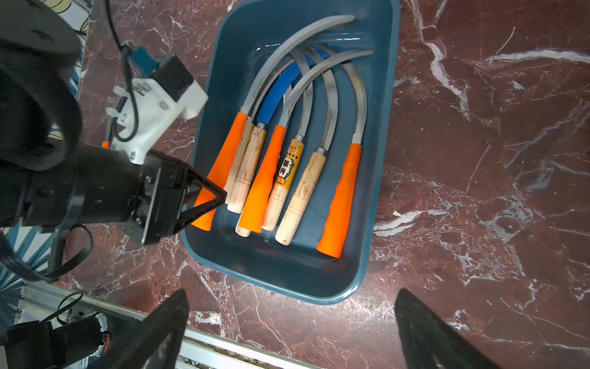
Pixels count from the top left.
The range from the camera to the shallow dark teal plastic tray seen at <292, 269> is 0.280 metres.
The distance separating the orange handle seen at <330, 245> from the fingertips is 0.187 metres.
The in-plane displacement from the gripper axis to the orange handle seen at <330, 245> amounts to 0.052 metres to the right and 0.103 metres down.
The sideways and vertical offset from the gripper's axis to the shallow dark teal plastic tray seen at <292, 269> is 0.002 metres to the right and 0.137 metres down.
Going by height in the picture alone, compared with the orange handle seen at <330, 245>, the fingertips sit lower.
